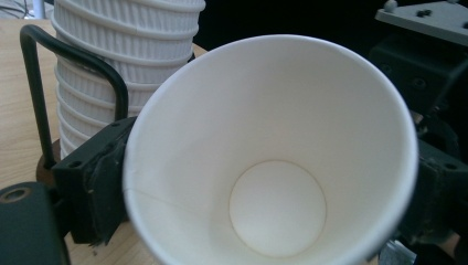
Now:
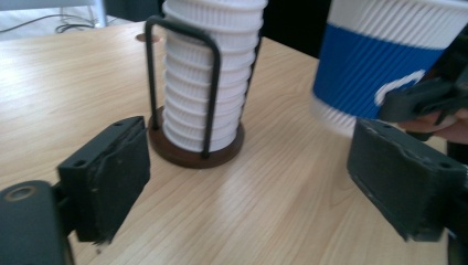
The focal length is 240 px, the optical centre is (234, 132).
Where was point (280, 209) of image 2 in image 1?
out of view
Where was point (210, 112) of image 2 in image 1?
hidden
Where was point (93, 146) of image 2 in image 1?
on the gripper
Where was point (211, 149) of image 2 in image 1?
hidden
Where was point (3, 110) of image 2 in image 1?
out of view
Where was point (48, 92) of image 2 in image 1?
out of view
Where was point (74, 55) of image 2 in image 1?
out of view
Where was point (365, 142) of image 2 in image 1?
on the gripper
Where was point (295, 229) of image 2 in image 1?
out of view
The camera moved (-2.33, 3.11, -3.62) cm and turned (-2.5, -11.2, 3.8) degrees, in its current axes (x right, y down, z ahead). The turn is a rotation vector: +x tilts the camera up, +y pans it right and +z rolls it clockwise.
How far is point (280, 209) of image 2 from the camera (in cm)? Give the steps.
Match in image 1: out of view, so can't triangulate
Depth ≈ 21.9 cm
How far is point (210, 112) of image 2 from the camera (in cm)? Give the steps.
Match in image 1: hidden, so can't triangulate
Depth ≈ 20.0 cm
